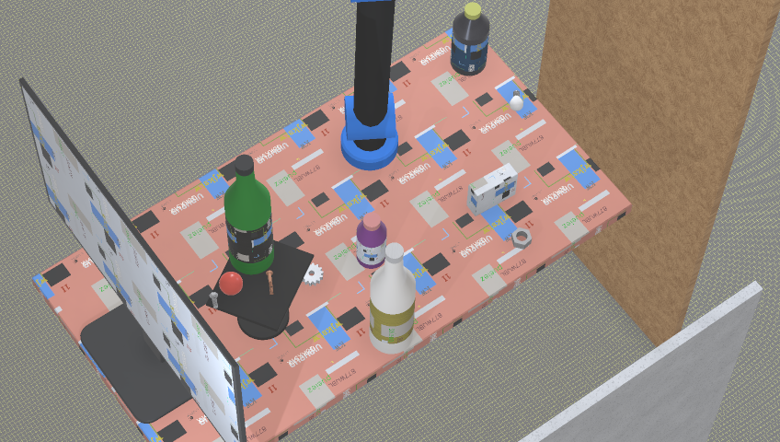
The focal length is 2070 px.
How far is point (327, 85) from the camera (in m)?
4.927
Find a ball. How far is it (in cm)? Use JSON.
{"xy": [231, 283], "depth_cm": 344.9}
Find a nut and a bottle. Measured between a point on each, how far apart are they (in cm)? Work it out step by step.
Nut: pixel (521, 233), depth ≈ 370.2 cm
Bottle: pixel (371, 241), depth ≈ 359.1 cm
Difference in the image plane ≈ 26.9 cm
Depth difference = 370.2 − 359.1 = 11.1 cm
Total distance = √(difference in the image plane² + depth difference²) = √(26.9² + 11.1²) = 29.1 cm
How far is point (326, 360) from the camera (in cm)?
358.0
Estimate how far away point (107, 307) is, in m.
3.624
